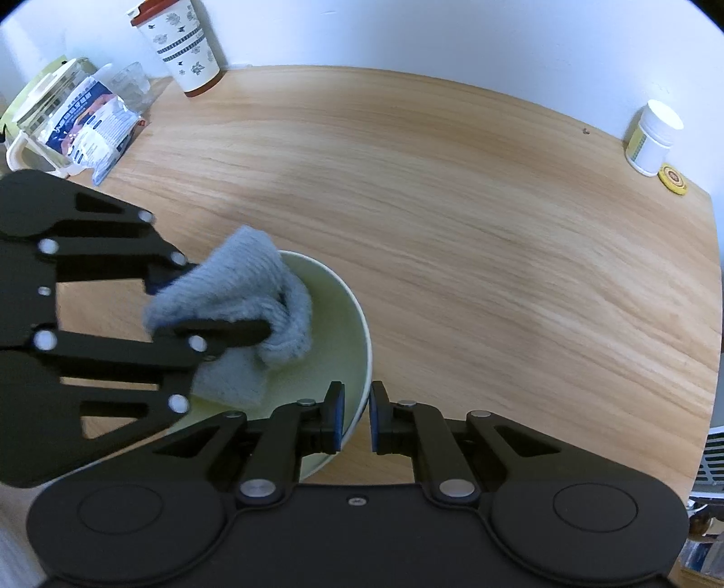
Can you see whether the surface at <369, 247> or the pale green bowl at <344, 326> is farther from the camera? The surface at <369, 247>
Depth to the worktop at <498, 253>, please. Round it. About 21 cm
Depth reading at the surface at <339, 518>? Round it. About 5 cm
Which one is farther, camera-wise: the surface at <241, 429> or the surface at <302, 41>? The surface at <302, 41>
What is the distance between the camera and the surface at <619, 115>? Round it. About 21 cm
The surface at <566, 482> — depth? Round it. About 5 cm
